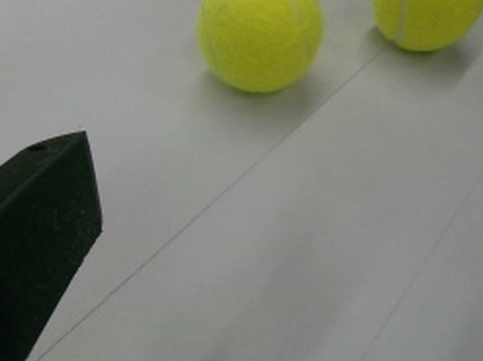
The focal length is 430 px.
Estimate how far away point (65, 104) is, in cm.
22.9
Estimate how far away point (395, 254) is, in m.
0.188
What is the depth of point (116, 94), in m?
0.236
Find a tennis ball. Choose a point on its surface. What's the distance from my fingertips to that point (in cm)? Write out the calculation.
Where the fingertips would meet: pixel (286, 169), depth: about 10.8 cm
Tennis ball: pixel (261, 16), depth: about 19.7 cm
Forward = object depth - fingertip depth = 19.7 - 10.8 = 8.9 cm
Right of the fingertips: about -0.8 cm
Down from the fingertips: about -7.5 cm
Straight-line distance = sqrt(forward^2 + right^2 + down^2) = sqrt(8.9^2 + (-0.8)^2 + (-7.5)^2) = 11.7 cm
